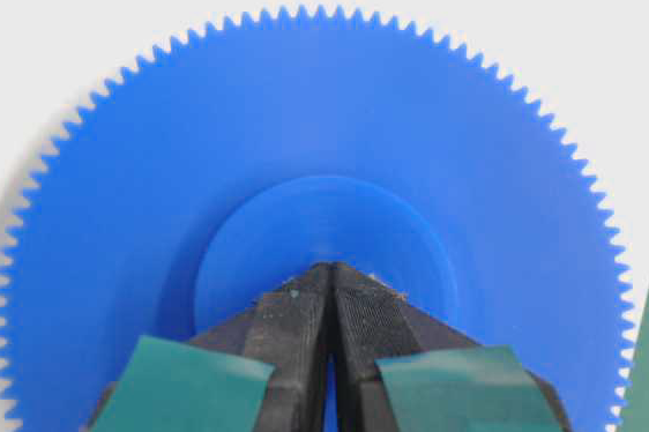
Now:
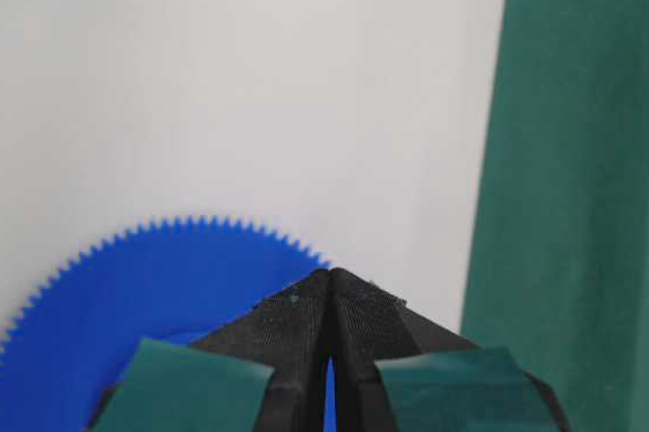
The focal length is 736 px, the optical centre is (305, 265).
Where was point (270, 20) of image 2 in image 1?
out of view
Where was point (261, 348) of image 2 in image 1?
on the gripper
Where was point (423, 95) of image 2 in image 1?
out of view
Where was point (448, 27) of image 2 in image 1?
out of view
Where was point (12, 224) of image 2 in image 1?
out of view
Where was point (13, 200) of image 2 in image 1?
out of view
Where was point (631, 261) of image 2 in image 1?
out of view
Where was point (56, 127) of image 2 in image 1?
out of view
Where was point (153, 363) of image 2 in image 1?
on the gripper
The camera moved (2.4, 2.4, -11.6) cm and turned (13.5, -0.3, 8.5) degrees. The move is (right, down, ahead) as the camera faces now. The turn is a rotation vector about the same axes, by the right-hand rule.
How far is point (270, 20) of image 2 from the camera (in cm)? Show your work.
In image 1: out of view, so can't triangulate
Depth by eye: about 29.1 cm
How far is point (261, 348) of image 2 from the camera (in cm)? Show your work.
In image 1: it moves with the camera, so can't triangulate
Depth by eye: about 10.1 cm
